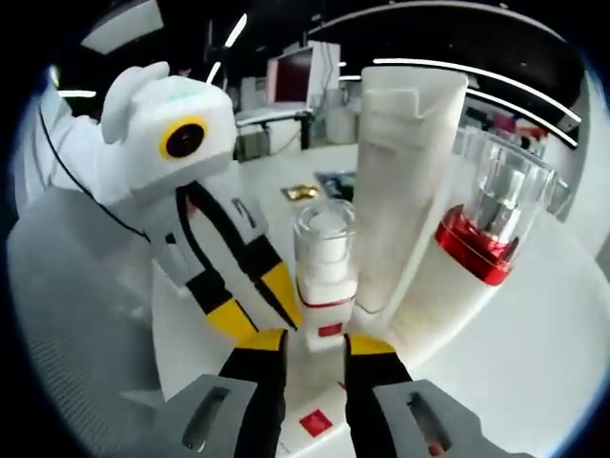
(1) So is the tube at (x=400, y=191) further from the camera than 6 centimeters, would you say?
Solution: yes
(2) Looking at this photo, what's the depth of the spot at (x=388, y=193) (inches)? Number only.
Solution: 3.6
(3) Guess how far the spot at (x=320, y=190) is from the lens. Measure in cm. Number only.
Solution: 37.1
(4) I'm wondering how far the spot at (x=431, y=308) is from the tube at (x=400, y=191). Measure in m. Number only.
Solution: 0.057
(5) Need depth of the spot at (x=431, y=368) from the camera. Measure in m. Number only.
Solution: 0.126
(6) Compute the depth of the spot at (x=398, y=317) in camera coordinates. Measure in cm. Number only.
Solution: 10.7
